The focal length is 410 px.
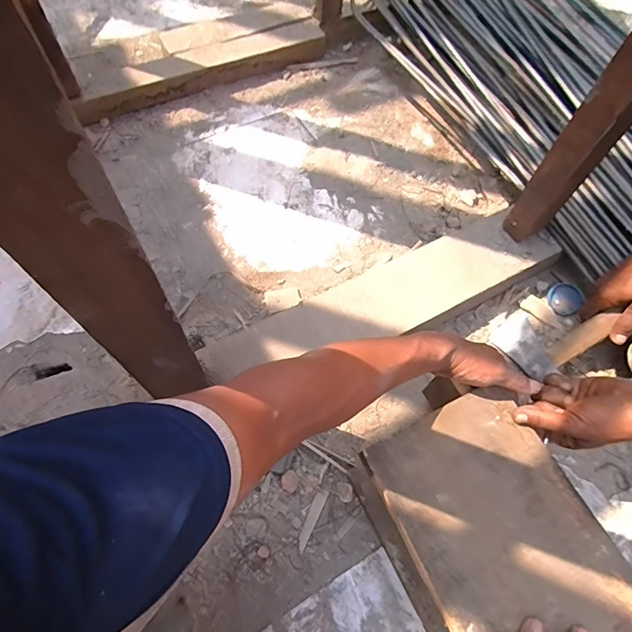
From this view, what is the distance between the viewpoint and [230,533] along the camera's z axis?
532 mm

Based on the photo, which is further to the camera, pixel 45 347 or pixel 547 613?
pixel 45 347

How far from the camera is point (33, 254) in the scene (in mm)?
224

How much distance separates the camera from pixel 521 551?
40.7cm

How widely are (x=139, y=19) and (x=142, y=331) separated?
1.026m

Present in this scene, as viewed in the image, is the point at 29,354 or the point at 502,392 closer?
the point at 502,392

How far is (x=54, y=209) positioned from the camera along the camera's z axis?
0.685 feet

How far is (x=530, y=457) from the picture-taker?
17.82 inches

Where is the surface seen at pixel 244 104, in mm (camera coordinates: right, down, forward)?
(-157, -461, 888)

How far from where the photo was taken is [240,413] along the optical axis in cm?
28.2

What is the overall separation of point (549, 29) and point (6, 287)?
1156 mm

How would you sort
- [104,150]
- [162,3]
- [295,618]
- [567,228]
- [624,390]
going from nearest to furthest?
[624,390], [295,618], [567,228], [104,150], [162,3]

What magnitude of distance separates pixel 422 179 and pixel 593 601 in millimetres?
693

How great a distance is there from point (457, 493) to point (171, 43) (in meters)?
0.998

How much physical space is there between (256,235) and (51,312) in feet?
1.173

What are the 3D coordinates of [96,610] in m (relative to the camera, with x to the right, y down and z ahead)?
(-0.097, 0.131, 0.180)

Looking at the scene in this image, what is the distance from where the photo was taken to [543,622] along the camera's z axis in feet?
1.245

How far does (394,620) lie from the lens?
493 mm

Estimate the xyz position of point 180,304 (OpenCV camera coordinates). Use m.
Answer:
(-0.226, -0.019, 0.677)

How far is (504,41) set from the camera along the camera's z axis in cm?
83.7

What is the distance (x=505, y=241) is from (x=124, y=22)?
1.035m

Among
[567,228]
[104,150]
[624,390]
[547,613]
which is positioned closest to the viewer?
[547,613]

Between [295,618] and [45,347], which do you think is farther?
[45,347]
